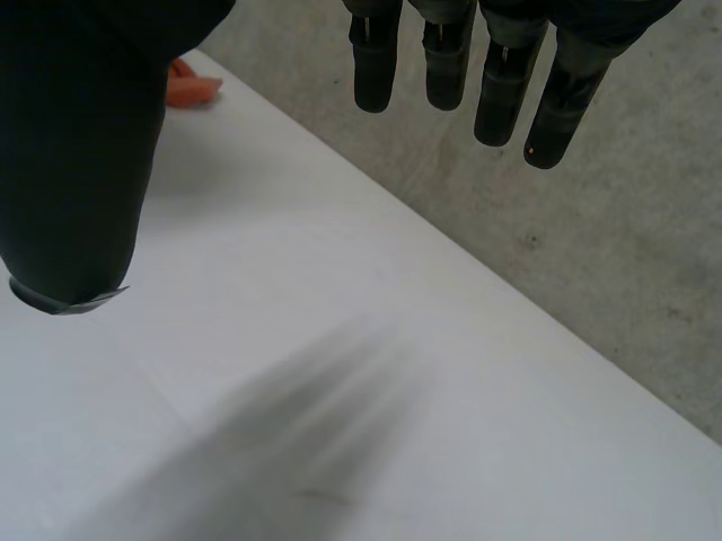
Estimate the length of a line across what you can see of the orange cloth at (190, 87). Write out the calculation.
Real size ≈ 5.5 cm
Edge pixels: (180, 109), (197, 74)
Size in pixels = √((197 - 180)² + (109 - 74)²) = 39 px
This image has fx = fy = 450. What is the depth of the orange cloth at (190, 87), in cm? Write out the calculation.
Distance = focal length · real size / size in pixels = 450 · 5.5 / 39 = 63.5 cm
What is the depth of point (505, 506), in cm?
31.7
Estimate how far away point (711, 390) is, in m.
0.581
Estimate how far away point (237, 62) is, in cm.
86.4
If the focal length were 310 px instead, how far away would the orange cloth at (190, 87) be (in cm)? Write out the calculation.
Distance = focal length · real size / size in pixels = 310 · 5.5 / 39 = 43.7 cm
